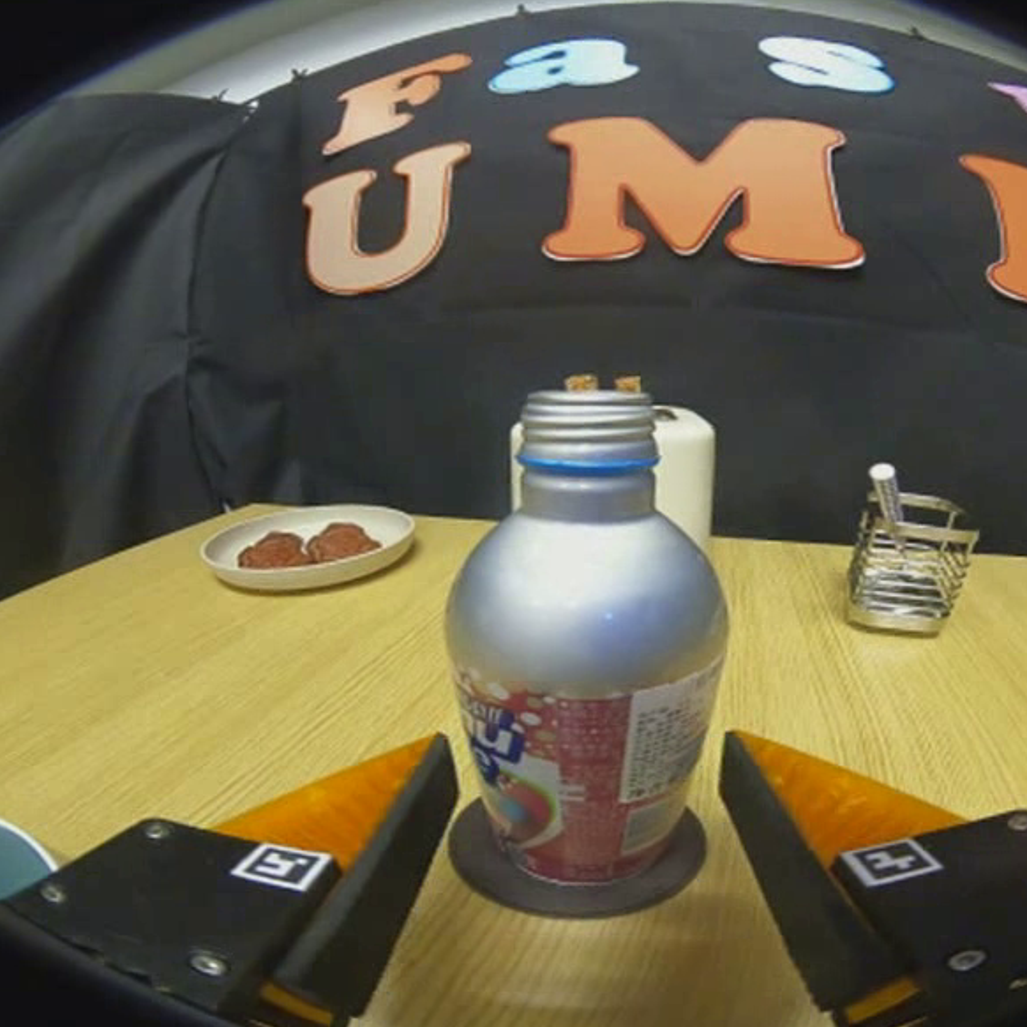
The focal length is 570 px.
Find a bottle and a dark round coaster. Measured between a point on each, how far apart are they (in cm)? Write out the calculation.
Bottle: pixel (583, 602), depth ≈ 10.9 cm
Dark round coaster: pixel (489, 872), depth ≈ 15.8 cm
Offset in the image plane ≈ 12.0 cm
Depth offset = 15.8 - 10.9 = 4.9 cm
Total distance = √(offset in the image plane² + depth offset²) = √(12.0² + 4.9²) = 13.0 cm
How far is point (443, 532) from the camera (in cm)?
58.8
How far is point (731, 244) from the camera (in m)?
0.529
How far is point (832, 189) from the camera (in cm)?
46.3
